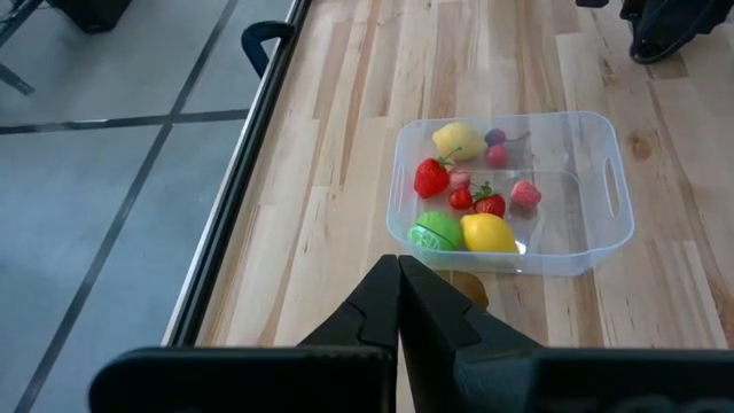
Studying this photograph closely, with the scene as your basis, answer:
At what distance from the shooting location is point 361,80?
55.6cm

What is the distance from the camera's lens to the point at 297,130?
0.530 metres

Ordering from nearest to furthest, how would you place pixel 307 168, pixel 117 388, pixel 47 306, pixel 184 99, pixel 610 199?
pixel 117 388 → pixel 610 199 → pixel 307 168 → pixel 47 306 → pixel 184 99

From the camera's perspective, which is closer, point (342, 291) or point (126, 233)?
point (342, 291)

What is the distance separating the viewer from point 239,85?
197.5 cm

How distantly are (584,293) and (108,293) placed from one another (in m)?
1.730

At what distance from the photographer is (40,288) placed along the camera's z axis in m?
1.582

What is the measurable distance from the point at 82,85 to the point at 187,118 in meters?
0.988

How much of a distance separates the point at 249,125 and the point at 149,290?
3.991ft

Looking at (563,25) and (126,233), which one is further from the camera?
(126,233)

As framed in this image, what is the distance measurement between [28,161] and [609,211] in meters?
2.740

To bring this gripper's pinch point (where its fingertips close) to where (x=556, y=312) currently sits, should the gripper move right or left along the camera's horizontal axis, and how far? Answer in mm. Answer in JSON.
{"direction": "right", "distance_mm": 161}

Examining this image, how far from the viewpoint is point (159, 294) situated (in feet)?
4.710

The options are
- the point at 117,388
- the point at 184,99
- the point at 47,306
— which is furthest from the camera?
the point at 184,99

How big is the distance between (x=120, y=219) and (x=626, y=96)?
1909 millimetres

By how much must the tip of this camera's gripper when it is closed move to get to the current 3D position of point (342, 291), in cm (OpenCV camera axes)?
(-4.0, 6.8, 28.5)

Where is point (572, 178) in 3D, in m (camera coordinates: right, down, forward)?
(0.217, -0.034, 0.394)

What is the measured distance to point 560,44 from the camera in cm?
50.8

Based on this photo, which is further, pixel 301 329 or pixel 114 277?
pixel 114 277

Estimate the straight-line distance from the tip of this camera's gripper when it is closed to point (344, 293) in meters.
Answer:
0.295

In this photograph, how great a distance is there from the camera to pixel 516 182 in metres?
0.403

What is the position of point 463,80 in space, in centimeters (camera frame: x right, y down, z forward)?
(13.0, -17.9, 51.1)

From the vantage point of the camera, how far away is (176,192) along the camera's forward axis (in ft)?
5.539

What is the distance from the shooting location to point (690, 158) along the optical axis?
0.378 meters

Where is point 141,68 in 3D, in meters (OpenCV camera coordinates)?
(-1.411, -0.876, 2.270)

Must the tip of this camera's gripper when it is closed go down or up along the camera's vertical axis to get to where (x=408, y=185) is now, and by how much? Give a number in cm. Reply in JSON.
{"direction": "up", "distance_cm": 4.8}

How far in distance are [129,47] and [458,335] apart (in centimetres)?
306.0
